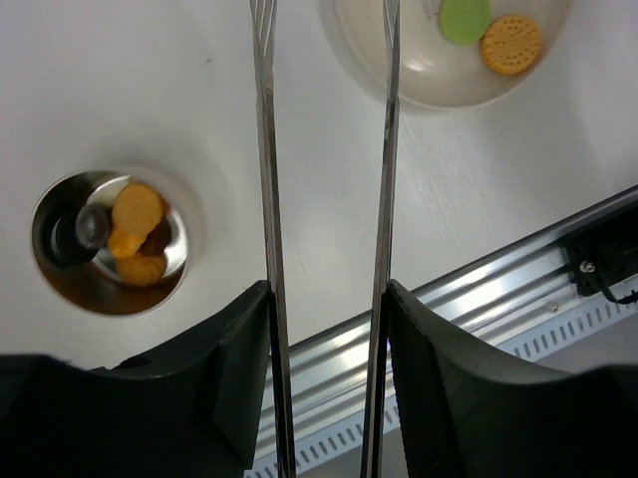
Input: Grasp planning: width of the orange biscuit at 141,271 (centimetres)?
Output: approximately 3.9 centimetres
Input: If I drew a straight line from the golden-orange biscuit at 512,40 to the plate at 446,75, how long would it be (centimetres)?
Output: approximately 5.9 centimetres
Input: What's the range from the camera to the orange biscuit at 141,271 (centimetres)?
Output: approximately 33.6 centimetres
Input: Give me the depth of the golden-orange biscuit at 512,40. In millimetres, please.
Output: approximately 323 millimetres
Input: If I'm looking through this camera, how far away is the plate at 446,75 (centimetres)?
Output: approximately 33.9 centimetres
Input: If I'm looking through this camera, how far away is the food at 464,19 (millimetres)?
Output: approximately 323 millimetres
